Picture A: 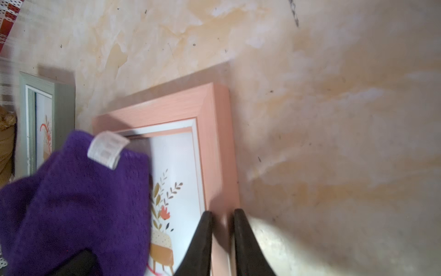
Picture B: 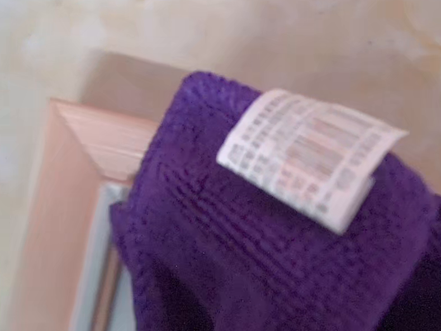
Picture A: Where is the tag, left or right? left
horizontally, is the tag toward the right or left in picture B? right
